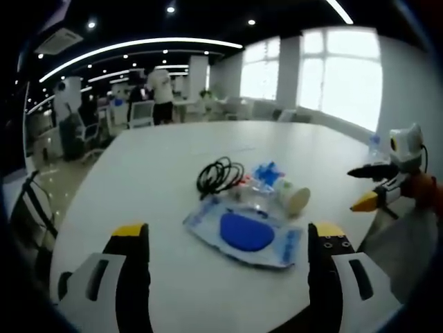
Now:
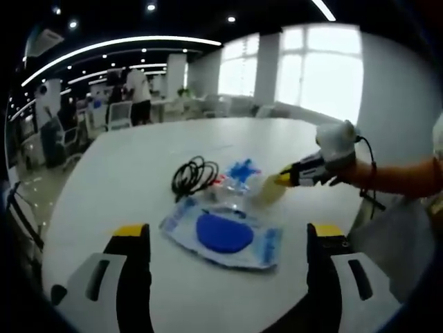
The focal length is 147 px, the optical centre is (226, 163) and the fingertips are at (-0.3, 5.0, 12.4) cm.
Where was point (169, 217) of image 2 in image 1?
[194, 214]
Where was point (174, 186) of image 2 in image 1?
[198, 184]
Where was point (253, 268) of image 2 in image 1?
[273, 266]
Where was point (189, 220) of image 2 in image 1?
[213, 217]
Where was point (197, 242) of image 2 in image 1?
[220, 239]
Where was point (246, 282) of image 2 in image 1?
[264, 279]
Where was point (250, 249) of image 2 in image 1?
[271, 248]
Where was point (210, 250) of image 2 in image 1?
[232, 247]
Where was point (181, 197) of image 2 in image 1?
[205, 195]
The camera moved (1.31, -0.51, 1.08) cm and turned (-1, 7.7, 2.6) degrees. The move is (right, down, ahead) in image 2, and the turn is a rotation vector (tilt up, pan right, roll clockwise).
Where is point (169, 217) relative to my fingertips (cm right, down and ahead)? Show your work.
In image 1: (194, 214)
Lens distortion: small
Corrected for the turn = (194, 214) rotated by (1, -7.7, -2.6) degrees = (175, 215)
Disparity in x = 175 - 169 = 6 px, too small to triangulate
Depth: about 24.7 cm
Right of the camera: about -10.6 cm
Down from the camera: about 10.1 cm
From the fingertips = (right, down, depth) - fingertips = (-10.6, 10.1, 24.7) - (-0.3, 5.0, 12.4) = (-10.3, 5.1, 12.3) cm
Is that point where the fingertips would close? no
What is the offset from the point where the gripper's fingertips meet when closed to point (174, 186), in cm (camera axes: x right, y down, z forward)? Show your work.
In image 1: (198, 184)
Lens distortion: small
Corrected for the turn = (198, 184) rotated by (1, -7.7, -2.6) degrees = (178, 184)
Disparity in x = 178 - 174 = 4 px, too small to triangulate
Depth: about 34.5 cm
Right of the camera: about -13.1 cm
Down from the camera: about 5.7 cm
From the fingertips = (right, down, depth) - fingertips = (-13.1, 5.7, 34.5) - (-0.3, 5.0, 12.4) = (-12.8, 0.7, 22.1) cm
Is that point where the fingertips would close? no
